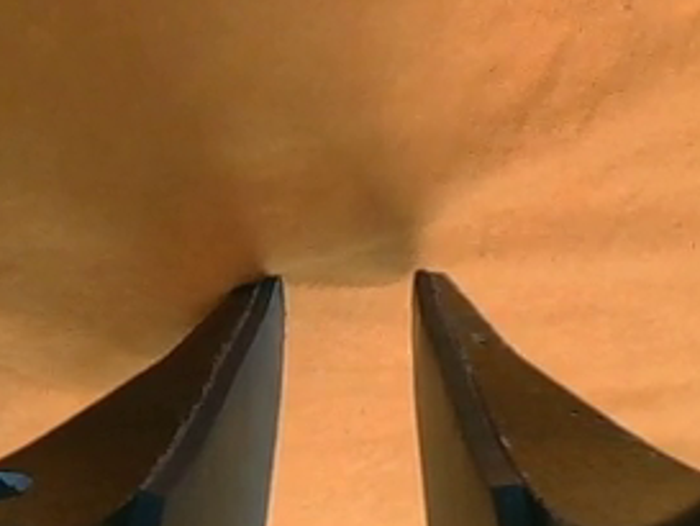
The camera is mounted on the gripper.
Distance of the spot at pixel (x=191, y=442) from the lens, in mm?
85 mm

How far from the spot at pixel (x=91, y=186) is the spot at pixel (x=88, y=381), in mm?
39 mm

The spot at pixel (x=88, y=381) vs the spot at pixel (x=14, y=75), which is nearer the lens?
The spot at pixel (x=14, y=75)

Looking at this photo, what's the depth of the spot at pixel (x=685, y=304), in mm?
189 mm

Tell me the distance between the camera and the spot at pixel (x=91, y=186). I need it in mm.
124 mm

